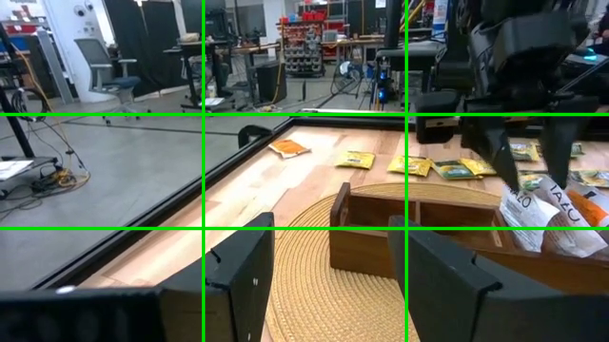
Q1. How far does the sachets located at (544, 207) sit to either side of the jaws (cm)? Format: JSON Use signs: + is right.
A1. {"right_cm": 19.3}

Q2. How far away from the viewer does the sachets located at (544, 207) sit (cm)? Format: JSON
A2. {"value_cm": 26.1}

